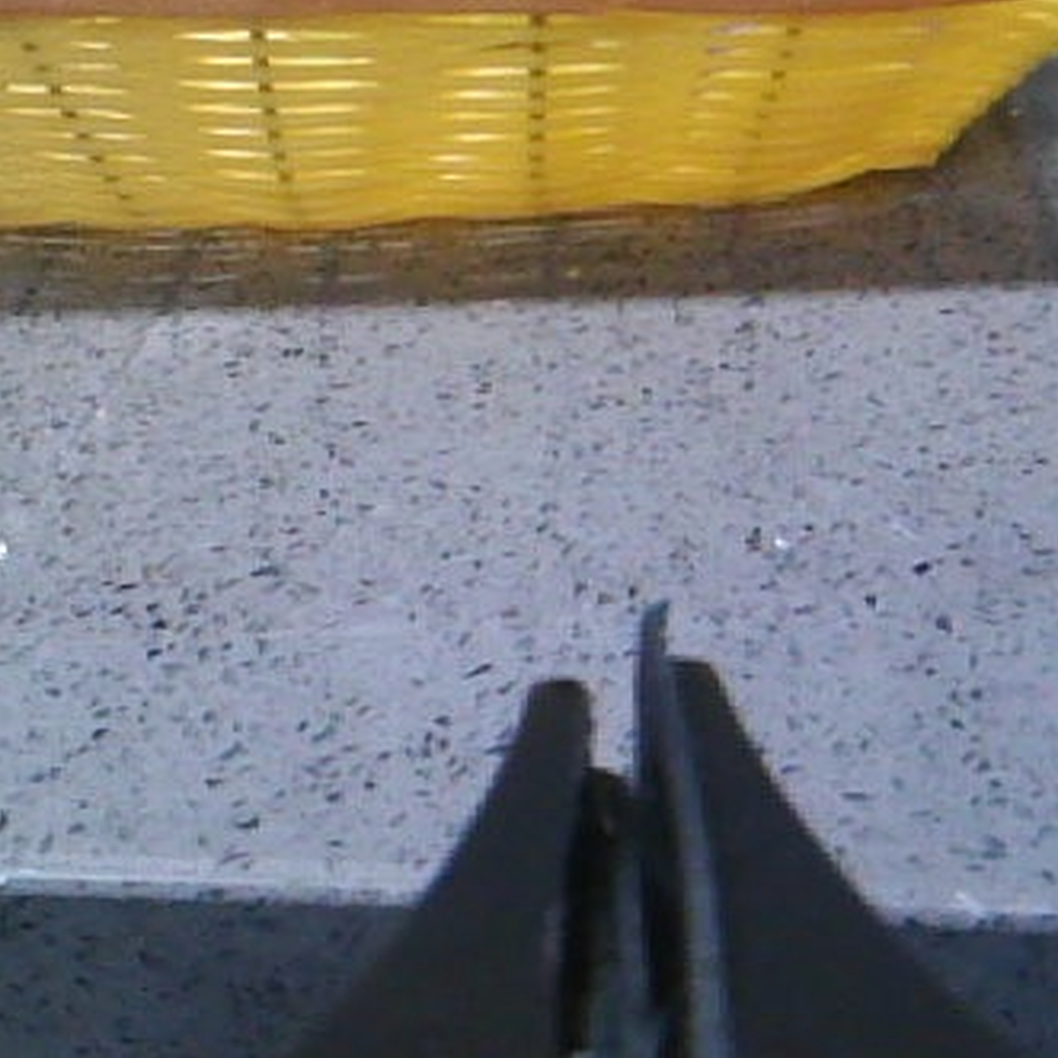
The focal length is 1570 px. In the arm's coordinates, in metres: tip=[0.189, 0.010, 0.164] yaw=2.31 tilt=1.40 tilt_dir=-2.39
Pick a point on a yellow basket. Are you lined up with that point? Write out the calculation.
Yellow basket: at (388, 97)
Spot straight below the gripper: below the image
Gap right in the image ≈ -0.041 m
Gap up in the image ≈ 0.177 m
Image right, in the arm's axes = (cos(yaw), sin(yaw)) = (cos(2.31), sin(2.31)) = (-0.674, 0.739)
Image up, in the arm's axes = (-sin(yaw), cos(yaw)) = (-0.739, -0.674)
Move = gap right · image right + gap up · image up = -0.041 · (-0.674, 0.739) + 0.177 · (-0.739, -0.674) = (-0.103, -0.150) m
Goal = tip + move = (0.189, 0.010) + (-0.103, -0.150) = (0.086, -0.140) m
Length of the move = √((-0.103)² + (-0.150)²) = 0.182 m
Lined up (within 0.02 m)? 0.182 ≥ 0.02, so no
